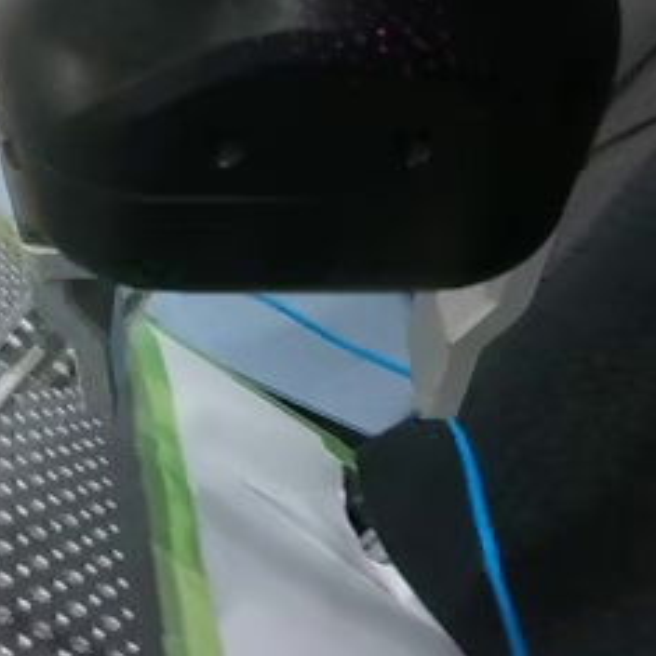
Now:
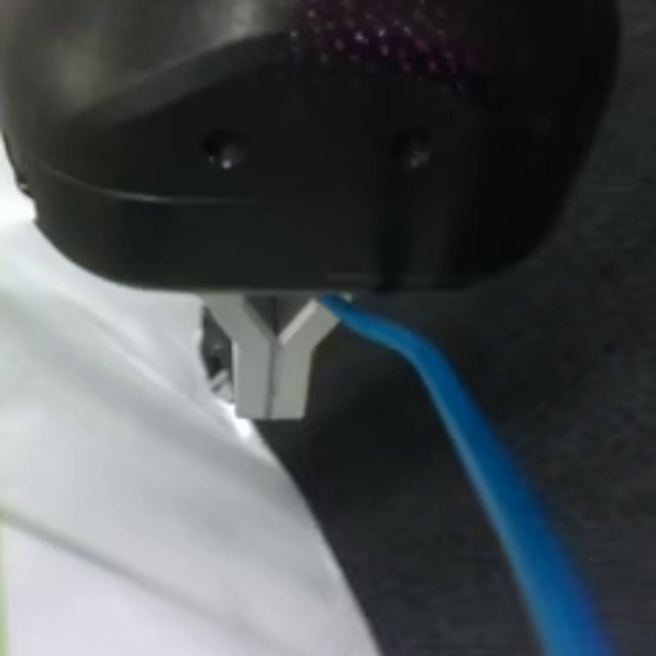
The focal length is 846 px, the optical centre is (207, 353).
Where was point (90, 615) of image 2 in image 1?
out of view
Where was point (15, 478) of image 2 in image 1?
out of view
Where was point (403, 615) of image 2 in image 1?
out of view
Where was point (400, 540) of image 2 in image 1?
out of view
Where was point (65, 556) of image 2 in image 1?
out of view
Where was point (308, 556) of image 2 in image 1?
out of view
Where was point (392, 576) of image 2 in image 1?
out of view
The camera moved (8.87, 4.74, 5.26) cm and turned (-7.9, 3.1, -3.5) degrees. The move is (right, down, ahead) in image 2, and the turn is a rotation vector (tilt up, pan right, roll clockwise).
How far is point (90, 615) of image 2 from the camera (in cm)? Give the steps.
In image 1: out of view, so can't triangulate
Depth by eye ≈ 39.2 cm
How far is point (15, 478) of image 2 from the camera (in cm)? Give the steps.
In image 1: out of view, so can't triangulate
Depth by eye ≈ 42.0 cm
